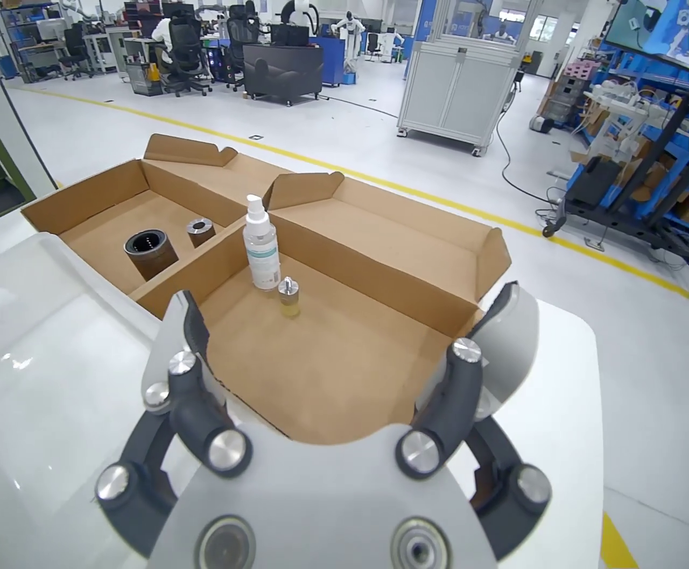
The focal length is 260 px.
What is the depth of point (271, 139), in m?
2.517
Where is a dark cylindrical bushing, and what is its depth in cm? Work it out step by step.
Pixel: (149, 249)
Edges: (133, 262), (168, 238)
Apparent size = sqrt((168 - 133)**2 + (262 - 238)**2) = 42 px
True size ~ 5.0 cm
Distance from the camera = focal length * true size / apparent size = 260 * 5.0 / 42 = 31.0 cm
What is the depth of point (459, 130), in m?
2.614
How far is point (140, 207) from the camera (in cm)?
49.0
